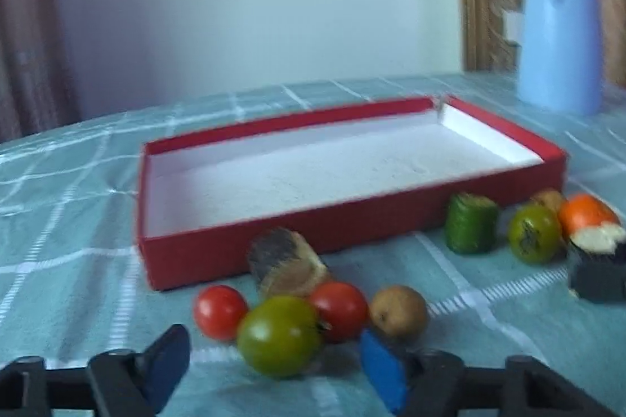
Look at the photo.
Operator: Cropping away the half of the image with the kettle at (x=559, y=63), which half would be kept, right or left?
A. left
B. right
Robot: A
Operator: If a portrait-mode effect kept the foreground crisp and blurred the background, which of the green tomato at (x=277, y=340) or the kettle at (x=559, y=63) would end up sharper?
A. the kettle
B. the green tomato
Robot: B
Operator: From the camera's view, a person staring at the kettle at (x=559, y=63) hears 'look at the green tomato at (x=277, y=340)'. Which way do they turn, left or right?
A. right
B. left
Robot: B
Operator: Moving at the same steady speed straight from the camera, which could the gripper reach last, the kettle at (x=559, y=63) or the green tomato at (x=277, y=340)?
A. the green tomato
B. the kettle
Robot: B
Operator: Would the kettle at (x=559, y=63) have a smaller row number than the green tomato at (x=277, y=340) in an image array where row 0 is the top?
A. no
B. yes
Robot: B
